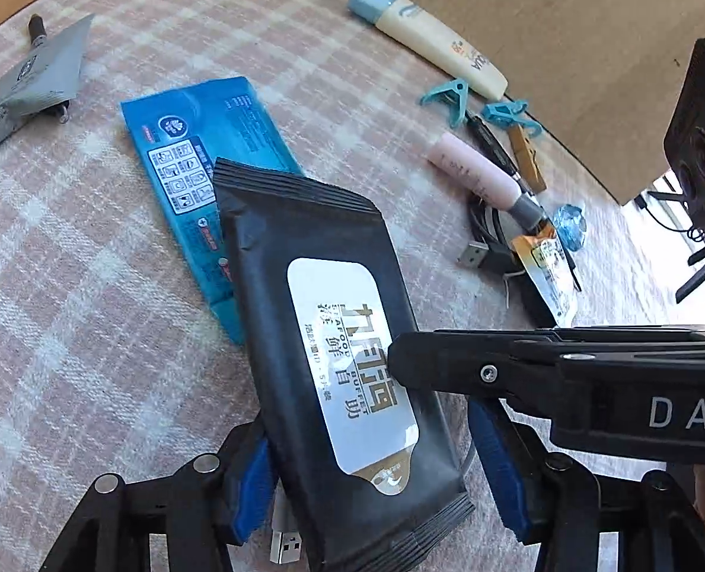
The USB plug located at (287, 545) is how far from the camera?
9.9 centimetres or so.
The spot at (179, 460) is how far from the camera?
10.1 centimetres or so.
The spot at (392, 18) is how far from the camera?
21.3 centimetres or so.
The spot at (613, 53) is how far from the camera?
19.7 centimetres or so.
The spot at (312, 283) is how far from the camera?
11.4 centimetres or so.
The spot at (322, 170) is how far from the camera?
16.3 centimetres or so.
